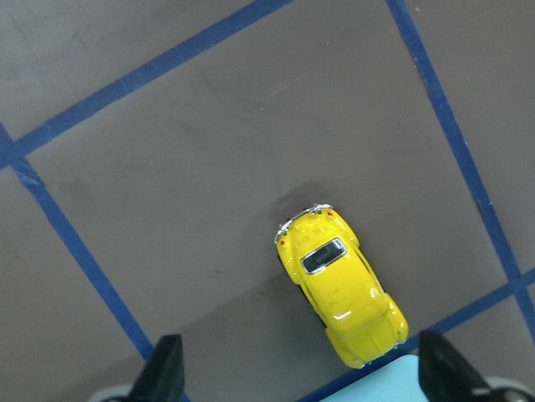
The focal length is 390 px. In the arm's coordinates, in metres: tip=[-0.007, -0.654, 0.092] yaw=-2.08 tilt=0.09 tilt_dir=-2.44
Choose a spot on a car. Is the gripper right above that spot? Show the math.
Car: pixel (320, 255)
Where the gripper would land: (275, 273)
Gap right in the picture ≈ 0.023 m
Gap up in the picture ≈ 0.020 m
Picture right, in the arm's axes = (cos(yaw), sin(yaw)) = (cos(-2.08), sin(-2.08)) = (-0.487, -0.873)
Picture up, in the arm's axes = (-sin(yaw), cos(yaw)) = (0.873, -0.487)
Move = gap right × picture right + gap up × picture up = 0.023 × (-0.487, -0.873) + 0.020 × (0.873, -0.487) = (0.006, -0.030) m
Goal = tip + move = (-0.007, -0.654) + (0.006, -0.030) = (-0.001, -0.684) m
Distance to move = √(0.006² + (-0.030)²) = 0.031 m
Lined up (within 0.02 m)? 0.031 ≥ 0.02, so no
